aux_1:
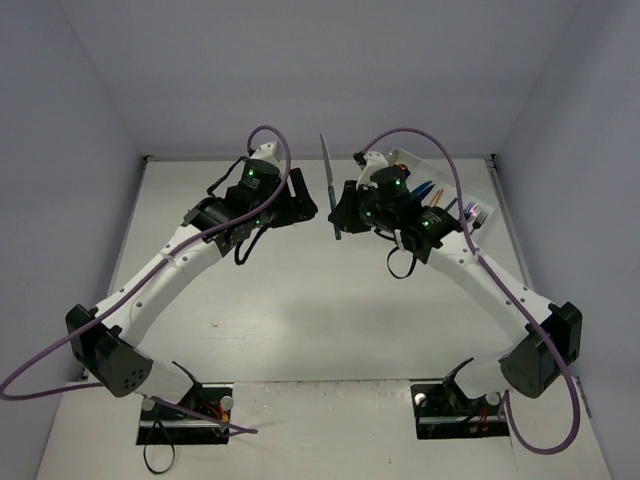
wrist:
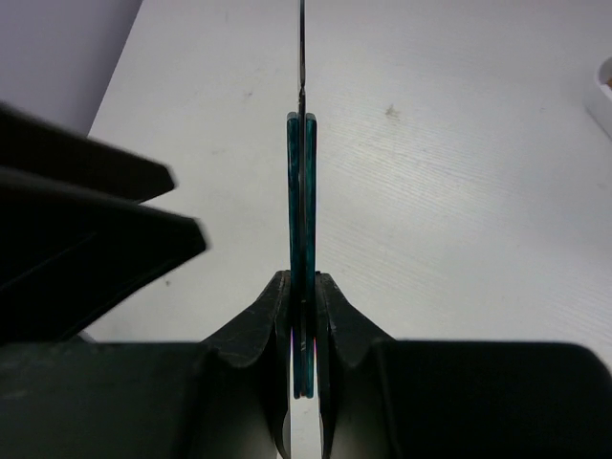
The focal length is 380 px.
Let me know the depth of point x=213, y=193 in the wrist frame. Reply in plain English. The depth is 490 mm.
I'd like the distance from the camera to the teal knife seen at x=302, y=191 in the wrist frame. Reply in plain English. About 116 mm from the camera.
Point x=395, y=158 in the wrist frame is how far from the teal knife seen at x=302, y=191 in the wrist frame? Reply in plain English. Best guess: 303 mm.
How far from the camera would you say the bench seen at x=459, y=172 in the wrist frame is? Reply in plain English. 367 mm from the camera.
